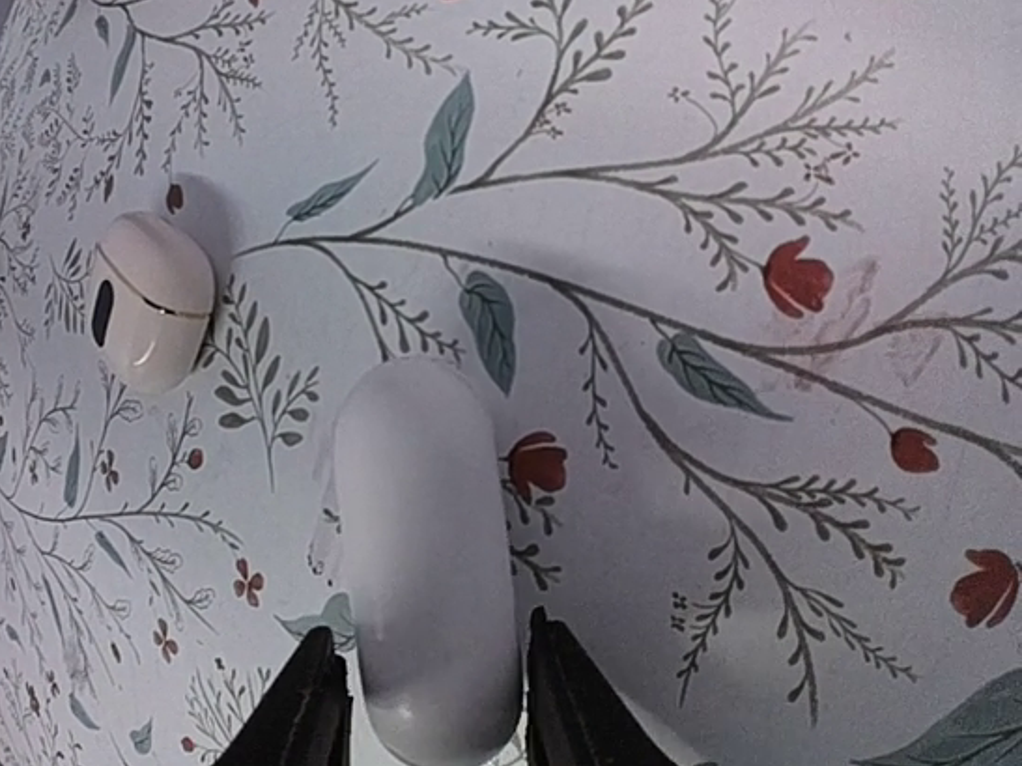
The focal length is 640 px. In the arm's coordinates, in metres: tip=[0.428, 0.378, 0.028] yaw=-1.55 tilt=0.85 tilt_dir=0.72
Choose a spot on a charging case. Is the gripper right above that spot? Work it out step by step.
Charging case: pixel (152, 286)
Where the gripper would land: (435, 650)
Error right in the image ~ -0.083 m
Error up in the image ~ 0.073 m
Image right, in the arm's axes = (cos(yaw), sin(yaw)) = (cos(-1.55), sin(-1.55)) = (0.021, -1.000)
Image up, in the arm's axes = (-sin(yaw), cos(yaw)) = (1.000, 0.021)
Move = error right * image right + error up * image up = -0.083 * (0.021, -1.000) + 0.073 * (1.000, 0.021) = (0.071, 0.085) m
Target = tip + move = (0.428, 0.378) + (0.071, 0.085) = (0.499, 0.463) m
Length of the move = sqrt(0.071**2 + 0.085**2) = 0.111 m
Lined up (within 0.02 m)? 0.111 >= 0.02, so no
